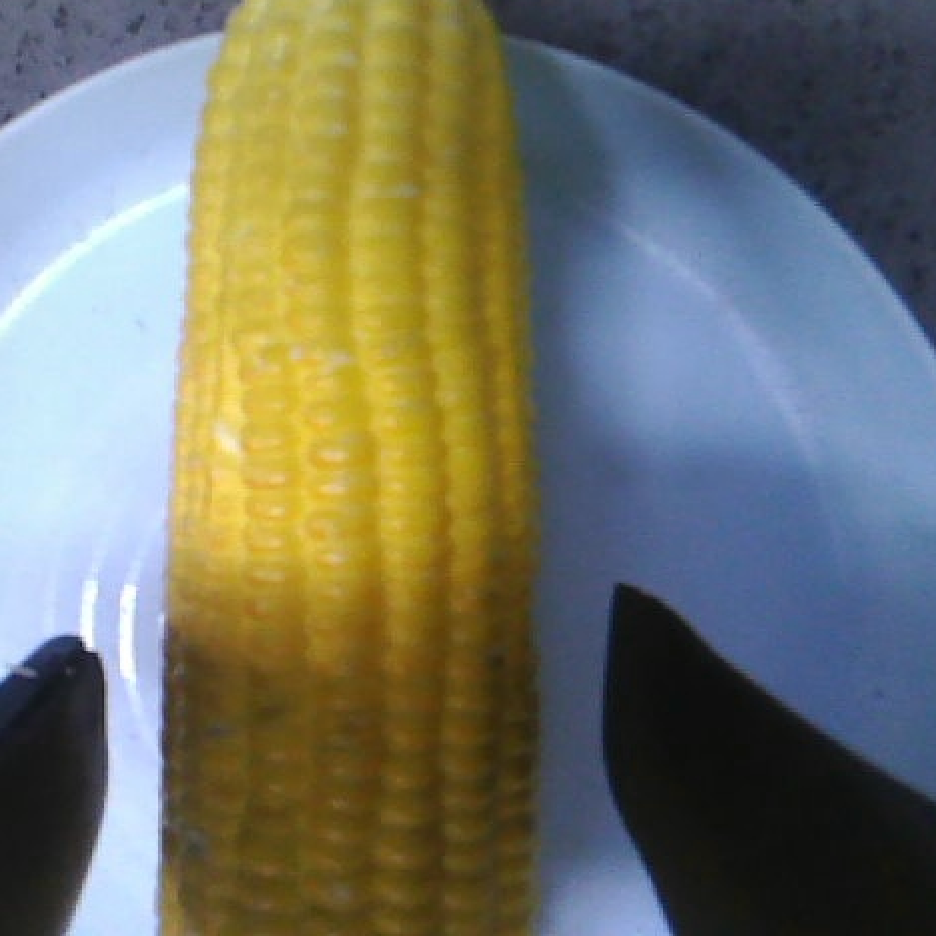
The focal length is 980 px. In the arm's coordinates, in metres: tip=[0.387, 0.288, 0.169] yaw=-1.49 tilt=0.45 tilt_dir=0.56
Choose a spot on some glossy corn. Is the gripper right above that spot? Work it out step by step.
Glossy corn: at (351, 726)
Spot straight below the gripper: (367, 702)
Gap right in the image ≈ 0.000 m
Gap up in the image ≈ -0.001 m
Image right, in the arm's axes = (cos(yaw), sin(yaw)) = (cos(-1.49), sin(-1.49)) = (0.081, -0.997)
Image up, in the arm's axes = (-sin(yaw), cos(yaw)) = (0.997, 0.081)
Move = gap right · image right + gap up · image up = 0.000 · (0.081, -0.997) + (-0.001) · (0.997, 0.081) = (-0.001, 0.000) m
New position = tip + move = (0.387, 0.288) + (-0.001, 0.000) = (0.386, 0.288) m
Length of the move = √((-0.001)² + 0.000²) = 0.001 m
Lined up (within 0.02 m)? 0.001 < 0.02, so yes
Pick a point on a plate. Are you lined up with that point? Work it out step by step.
Plate: at (760, 449)
Spot straight below the gripper: (367, 702)
Gap right in the image ≈ 0.051 m
Gap up in the image ≈ 0.029 m
Image right, in the arm's axes = (cos(yaw), sin(yaw)) = (cos(-1.49), sin(-1.49)) = (0.081, -0.997)
Image up, in the arm's axes = (-sin(yaw), cos(yaw)) = (0.997, 0.081)
Move = gap right · image right + gap up · image up = 0.051 · (0.081, -0.997) + 0.029 · (0.997, 0.081) = (0.033, -0.048) m
New position = tip + move = (0.387, 0.288) + (0.033, -0.048) = (0.420, 0.240) m
Length of the move = √(0.033² + (-0.048)²) = 0.058 m
Lined up (within 0.02 m)? 0.058 ≥ 0.02, so no
